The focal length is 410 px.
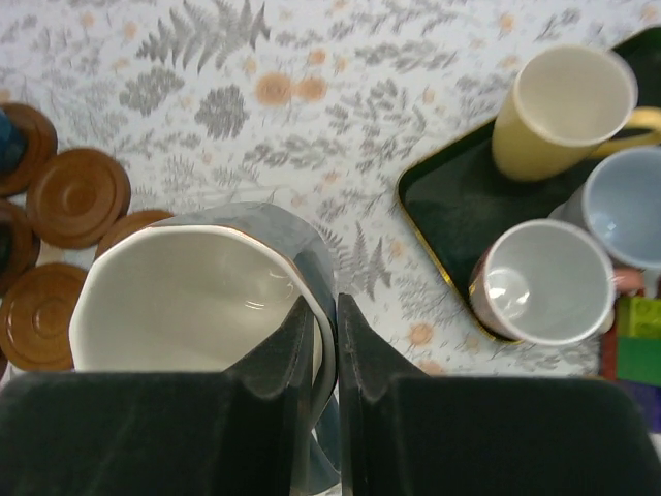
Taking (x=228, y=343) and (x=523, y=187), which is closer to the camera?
(x=228, y=343)

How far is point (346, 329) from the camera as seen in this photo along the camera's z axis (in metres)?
0.107

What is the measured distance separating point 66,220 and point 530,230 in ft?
1.411

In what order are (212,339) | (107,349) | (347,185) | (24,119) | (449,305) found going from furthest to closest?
(24,119)
(347,185)
(449,305)
(212,339)
(107,349)

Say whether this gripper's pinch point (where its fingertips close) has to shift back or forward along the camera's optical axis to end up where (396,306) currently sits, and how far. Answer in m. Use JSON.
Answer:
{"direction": "forward", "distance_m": 0.223}

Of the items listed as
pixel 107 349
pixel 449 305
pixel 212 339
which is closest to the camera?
pixel 107 349

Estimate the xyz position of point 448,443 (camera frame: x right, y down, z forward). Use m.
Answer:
(0.009, 0.015, 0.031)

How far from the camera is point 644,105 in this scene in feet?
1.251

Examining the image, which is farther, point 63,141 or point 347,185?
point 63,141

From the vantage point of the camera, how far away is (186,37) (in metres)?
0.452

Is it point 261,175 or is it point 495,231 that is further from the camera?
point 261,175

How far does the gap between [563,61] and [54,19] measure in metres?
0.548

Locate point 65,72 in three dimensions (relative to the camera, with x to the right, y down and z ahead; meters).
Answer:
(-0.304, -0.206, 0.460)

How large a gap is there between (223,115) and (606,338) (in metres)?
0.417

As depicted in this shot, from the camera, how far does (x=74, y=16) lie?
474 millimetres

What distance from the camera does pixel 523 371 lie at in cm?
35.0

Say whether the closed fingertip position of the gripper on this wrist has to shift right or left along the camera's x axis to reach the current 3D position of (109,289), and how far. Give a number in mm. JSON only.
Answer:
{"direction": "left", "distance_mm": 69}

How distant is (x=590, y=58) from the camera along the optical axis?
0.956 feet

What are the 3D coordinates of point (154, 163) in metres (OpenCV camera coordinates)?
(-0.186, -0.093, 0.425)

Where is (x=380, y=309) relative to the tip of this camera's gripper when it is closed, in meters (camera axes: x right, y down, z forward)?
(0.047, 0.033, 0.224)

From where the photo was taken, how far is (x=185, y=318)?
0.544 ft

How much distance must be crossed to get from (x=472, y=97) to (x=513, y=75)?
48 millimetres

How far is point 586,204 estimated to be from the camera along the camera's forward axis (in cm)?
27.4

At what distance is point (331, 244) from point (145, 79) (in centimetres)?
28.3

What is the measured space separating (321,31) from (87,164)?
0.286 m

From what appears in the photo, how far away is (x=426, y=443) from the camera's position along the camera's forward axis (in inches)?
1.21

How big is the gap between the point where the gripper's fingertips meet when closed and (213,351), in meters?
0.059
